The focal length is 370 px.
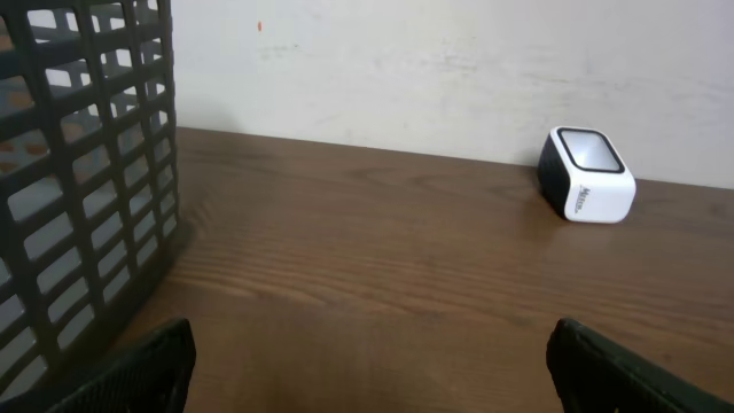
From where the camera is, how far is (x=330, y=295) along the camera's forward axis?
13.08 inches

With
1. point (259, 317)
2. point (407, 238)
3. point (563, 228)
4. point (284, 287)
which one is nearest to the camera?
point (259, 317)

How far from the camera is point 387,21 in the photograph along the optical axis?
52.5cm

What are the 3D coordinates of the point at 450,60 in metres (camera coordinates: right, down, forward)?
(0.117, -0.216, 0.547)

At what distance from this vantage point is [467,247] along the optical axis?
0.414 m

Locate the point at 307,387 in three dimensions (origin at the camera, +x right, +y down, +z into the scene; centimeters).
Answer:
(-4.3, 12.5, 25.7)

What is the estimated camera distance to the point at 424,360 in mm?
284

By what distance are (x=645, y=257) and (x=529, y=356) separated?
23.9 centimetres

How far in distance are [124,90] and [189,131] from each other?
1.382ft

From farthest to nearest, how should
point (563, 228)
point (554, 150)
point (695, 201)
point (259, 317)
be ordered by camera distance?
point (695, 201) → point (554, 150) → point (563, 228) → point (259, 317)

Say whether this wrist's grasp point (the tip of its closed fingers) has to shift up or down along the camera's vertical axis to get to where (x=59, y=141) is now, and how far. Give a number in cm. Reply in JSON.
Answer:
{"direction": "up", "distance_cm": 6.6}

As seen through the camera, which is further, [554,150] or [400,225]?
[554,150]

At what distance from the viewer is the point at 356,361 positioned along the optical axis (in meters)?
0.278

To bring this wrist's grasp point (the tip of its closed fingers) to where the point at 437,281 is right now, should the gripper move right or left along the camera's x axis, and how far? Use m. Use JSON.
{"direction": "right", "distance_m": 0.066}

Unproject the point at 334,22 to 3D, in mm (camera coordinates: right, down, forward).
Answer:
(-52, -265, 531)

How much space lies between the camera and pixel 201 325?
29.2 centimetres

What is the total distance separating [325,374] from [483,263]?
8.08 inches

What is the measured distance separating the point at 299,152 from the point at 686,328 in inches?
20.07

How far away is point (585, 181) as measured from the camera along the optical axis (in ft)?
1.487

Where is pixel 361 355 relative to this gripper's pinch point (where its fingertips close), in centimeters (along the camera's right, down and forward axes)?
(-0.5, 7.9, 18.8)

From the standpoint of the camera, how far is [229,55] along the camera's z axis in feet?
1.848

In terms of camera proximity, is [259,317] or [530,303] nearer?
[259,317]

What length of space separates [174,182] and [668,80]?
664mm

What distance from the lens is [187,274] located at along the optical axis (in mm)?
338

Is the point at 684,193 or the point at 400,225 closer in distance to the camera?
the point at 400,225

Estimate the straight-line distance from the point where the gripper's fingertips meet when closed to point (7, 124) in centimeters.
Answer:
17.5

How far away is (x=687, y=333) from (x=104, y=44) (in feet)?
1.626
